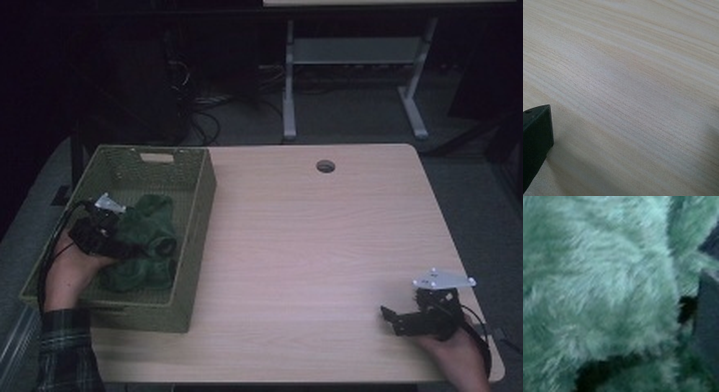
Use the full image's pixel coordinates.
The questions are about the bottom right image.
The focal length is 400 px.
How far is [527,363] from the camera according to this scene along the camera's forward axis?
8.6 cm

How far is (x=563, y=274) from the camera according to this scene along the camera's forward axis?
8.5cm

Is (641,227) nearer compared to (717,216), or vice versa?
(641,227)

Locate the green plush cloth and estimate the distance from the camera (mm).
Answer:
[578,227], 87 mm

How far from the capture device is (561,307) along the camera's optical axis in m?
0.085

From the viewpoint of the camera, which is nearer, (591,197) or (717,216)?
(591,197)

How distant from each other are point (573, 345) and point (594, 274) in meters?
0.016

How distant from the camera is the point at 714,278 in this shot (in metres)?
0.097

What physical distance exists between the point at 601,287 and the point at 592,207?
18 mm

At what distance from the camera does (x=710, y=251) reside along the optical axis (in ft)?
0.421

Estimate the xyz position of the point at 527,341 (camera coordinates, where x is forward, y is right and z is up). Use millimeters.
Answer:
(86, -21, -11)

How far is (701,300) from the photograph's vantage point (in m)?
0.102

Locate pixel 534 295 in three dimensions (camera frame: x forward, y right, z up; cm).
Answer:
(8.5, -1.9, 0.0)

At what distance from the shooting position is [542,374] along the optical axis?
0.280 feet

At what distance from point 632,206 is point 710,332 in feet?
0.115

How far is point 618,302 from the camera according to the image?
0.087 m
